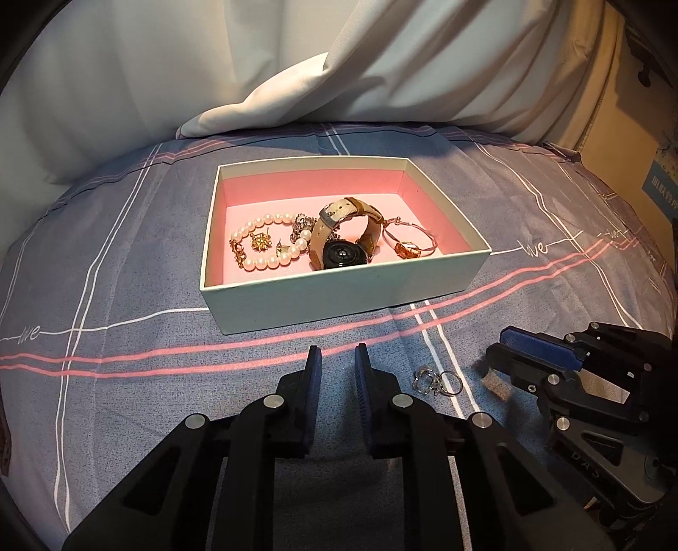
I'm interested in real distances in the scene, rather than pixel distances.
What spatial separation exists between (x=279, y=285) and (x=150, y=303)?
12.5 cm

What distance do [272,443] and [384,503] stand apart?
0.091m

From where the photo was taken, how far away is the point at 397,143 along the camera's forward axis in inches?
14.32

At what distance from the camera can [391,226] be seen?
0.831ft

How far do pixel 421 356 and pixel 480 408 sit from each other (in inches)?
2.28

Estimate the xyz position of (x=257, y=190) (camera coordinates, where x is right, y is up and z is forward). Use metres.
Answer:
(-0.082, 0.096, 0.241)

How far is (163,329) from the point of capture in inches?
6.13

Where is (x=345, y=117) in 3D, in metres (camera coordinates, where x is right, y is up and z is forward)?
(0.011, 0.288, 0.378)

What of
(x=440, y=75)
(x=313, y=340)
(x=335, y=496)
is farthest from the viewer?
(x=440, y=75)

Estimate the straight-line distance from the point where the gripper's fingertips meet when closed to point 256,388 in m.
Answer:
0.058

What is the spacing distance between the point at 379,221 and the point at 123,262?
0.250m

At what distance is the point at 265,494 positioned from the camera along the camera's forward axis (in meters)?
0.047

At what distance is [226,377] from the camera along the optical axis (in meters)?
0.144

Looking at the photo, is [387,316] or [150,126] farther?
[150,126]

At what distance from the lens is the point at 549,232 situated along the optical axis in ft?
0.914

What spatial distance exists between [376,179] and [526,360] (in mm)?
234

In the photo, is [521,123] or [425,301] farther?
[521,123]

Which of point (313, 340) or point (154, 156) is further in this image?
point (154, 156)

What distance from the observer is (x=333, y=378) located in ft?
0.504

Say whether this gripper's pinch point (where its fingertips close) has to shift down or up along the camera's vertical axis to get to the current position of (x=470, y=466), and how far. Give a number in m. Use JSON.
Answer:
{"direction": "down", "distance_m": 0.019}

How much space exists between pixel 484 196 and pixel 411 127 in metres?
0.223

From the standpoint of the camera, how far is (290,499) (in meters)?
0.101

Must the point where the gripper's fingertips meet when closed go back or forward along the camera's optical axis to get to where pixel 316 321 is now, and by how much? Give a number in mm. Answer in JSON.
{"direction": "forward", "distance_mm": 45}

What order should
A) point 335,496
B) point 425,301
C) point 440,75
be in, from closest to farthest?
point 335,496 → point 425,301 → point 440,75

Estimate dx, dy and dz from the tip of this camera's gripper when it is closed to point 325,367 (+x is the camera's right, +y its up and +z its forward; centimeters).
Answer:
(-0.8, -1.7, 2.8)

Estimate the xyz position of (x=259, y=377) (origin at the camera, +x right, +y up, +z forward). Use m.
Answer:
(-0.048, -0.057, 0.148)

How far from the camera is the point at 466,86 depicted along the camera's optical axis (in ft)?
1.020
